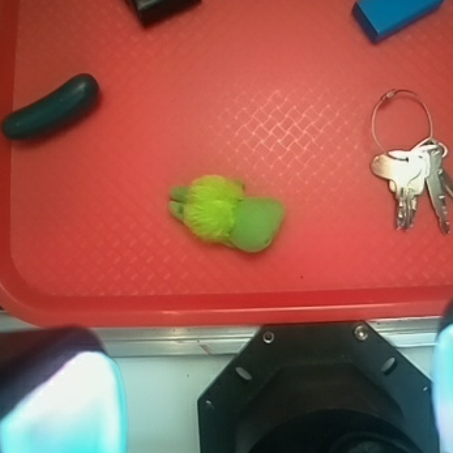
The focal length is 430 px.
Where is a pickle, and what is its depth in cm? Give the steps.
Pixel: (51, 107)
Edges: (44, 97), (61, 127)
Apparent size = sqrt((61 - 44)^2 + (127 - 97)^2) = 34 px
Actual size: about 2.2 cm
Depth = focal length * actual size / apparent size = 430 * 2.2 / 34 = 27.8 cm
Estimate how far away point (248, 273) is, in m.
0.289
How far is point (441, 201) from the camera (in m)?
0.294
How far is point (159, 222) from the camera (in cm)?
29.0
